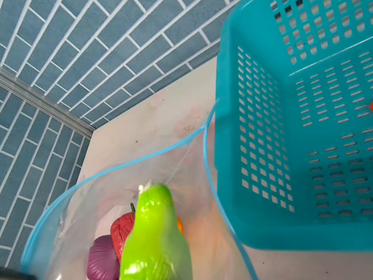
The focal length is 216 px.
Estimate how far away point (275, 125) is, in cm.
24.4
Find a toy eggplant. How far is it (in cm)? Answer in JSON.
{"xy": [155, 252], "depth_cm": 7.7}
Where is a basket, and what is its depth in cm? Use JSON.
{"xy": [341, 235], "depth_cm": 11.3}
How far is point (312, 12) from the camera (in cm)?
23.7
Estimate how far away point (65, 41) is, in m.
0.493
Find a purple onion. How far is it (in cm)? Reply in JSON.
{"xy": [103, 262], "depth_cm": 32.7}
